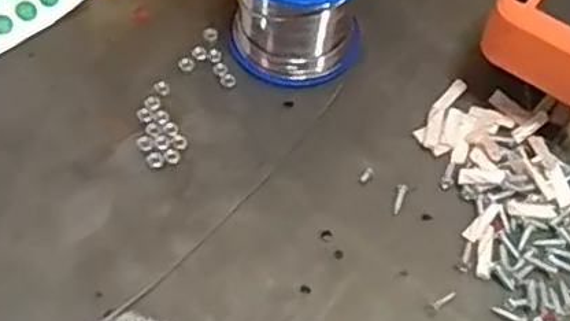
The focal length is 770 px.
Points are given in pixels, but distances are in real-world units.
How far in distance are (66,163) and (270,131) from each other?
91 mm

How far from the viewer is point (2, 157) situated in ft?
1.111

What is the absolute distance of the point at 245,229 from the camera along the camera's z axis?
32.7cm

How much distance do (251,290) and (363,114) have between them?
0.326 feet

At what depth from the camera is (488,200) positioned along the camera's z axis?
0.335m

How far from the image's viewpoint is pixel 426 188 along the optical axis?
13.42 inches

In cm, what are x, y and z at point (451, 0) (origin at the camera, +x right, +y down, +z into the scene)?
(8.7, -8.3, 39.5)

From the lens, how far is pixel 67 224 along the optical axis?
1.063 ft

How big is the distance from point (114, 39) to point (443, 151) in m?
0.164

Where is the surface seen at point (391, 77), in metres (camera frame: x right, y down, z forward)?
(0.051, -0.040, 0.370)

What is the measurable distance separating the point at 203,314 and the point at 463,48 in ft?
0.592

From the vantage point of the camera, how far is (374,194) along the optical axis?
33.8 cm

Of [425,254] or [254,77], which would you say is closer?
[425,254]

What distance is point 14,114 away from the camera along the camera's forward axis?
34.8 centimetres

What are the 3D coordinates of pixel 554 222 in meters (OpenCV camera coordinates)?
(0.116, 0.027, 0.332)

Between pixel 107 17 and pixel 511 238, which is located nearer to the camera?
pixel 511 238

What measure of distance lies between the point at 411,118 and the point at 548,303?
0.101 metres

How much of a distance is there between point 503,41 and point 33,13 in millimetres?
217

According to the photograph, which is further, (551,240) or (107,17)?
(107,17)

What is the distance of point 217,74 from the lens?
1.197 feet

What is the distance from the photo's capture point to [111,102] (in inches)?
13.78
